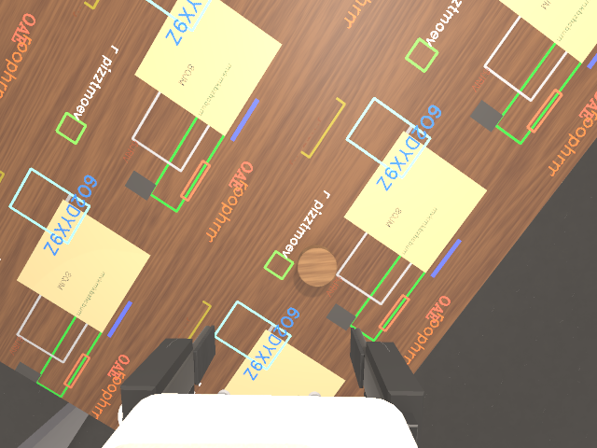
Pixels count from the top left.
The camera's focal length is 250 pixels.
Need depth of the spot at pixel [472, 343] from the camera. 108 centimeters.
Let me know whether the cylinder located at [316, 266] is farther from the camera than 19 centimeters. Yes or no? Yes.
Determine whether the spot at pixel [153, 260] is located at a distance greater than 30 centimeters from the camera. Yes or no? Yes.
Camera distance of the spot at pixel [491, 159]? 38 centimeters.
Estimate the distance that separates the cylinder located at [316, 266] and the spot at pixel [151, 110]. 34 centimeters.
